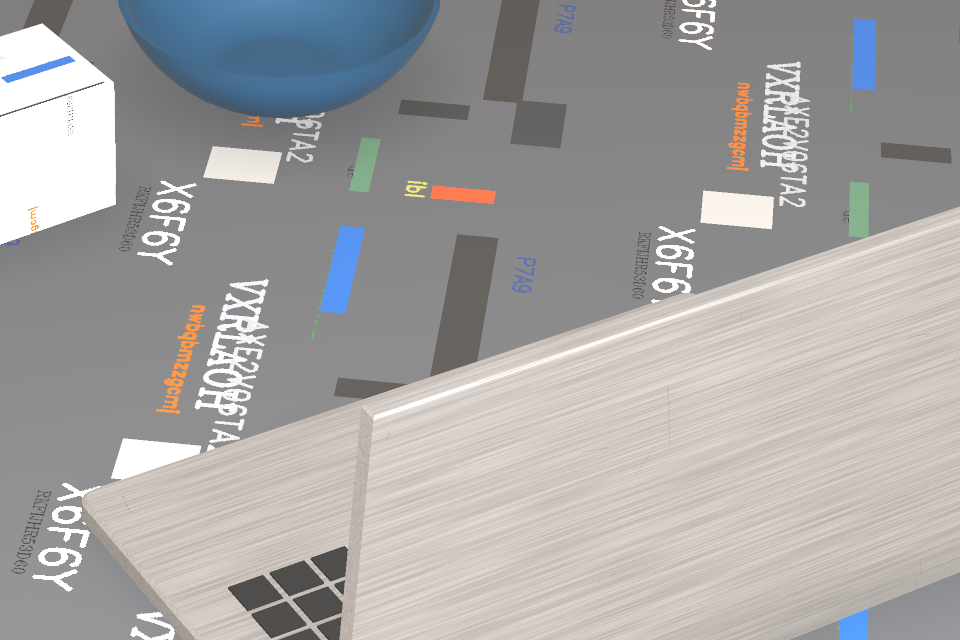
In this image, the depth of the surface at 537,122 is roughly 5.7 ft.
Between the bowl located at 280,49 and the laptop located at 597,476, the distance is 1.8 ft.
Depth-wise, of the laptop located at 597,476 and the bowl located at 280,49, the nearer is the laptop.
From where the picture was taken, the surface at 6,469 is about 4.8 ft away.
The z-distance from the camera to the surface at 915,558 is 4.7 ft.
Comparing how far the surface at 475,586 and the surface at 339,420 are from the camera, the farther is the surface at 339,420.
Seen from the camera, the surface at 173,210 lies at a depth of 5.4 ft.
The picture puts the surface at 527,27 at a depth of 5.9 ft.
